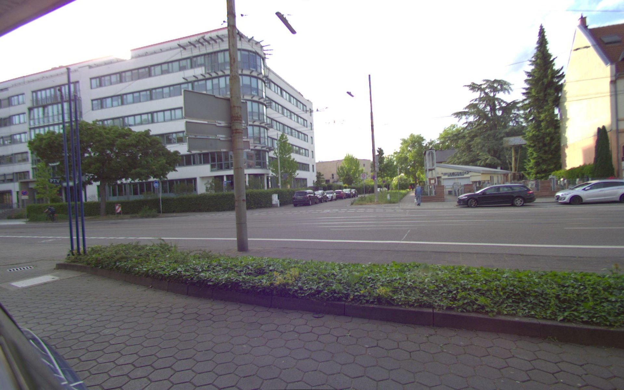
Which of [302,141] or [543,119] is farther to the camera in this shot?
[302,141]

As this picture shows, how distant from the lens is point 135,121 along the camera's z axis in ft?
151

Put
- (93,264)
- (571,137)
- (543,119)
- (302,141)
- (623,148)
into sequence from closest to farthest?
(93,264) < (623,148) < (571,137) < (543,119) < (302,141)

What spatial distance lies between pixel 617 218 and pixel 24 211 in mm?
59577

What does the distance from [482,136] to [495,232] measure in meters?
69.4

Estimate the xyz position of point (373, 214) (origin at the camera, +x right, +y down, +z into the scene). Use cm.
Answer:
(426, 130, 2089)

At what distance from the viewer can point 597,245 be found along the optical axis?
8335 millimetres

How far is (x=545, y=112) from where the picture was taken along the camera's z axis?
37403mm

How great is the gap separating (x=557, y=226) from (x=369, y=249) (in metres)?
7.24

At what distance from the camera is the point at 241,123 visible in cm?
931

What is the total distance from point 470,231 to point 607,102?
26.2 m

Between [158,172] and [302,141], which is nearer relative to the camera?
[158,172]

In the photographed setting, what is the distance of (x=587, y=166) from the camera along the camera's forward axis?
28.4 meters

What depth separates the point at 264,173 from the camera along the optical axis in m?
42.8

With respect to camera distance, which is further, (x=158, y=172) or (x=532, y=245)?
(x=158, y=172)

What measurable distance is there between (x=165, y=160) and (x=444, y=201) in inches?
1050

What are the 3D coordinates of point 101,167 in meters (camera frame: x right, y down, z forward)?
(-19.18, -2.37, 30.23)

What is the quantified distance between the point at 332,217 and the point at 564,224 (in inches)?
459

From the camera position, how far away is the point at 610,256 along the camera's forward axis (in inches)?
282

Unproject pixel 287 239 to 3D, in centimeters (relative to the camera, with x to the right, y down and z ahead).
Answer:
(-73, 165, 1209)

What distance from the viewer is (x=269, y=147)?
5264 cm

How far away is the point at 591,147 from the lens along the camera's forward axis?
3022 cm

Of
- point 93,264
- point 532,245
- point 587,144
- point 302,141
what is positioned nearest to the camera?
point 93,264
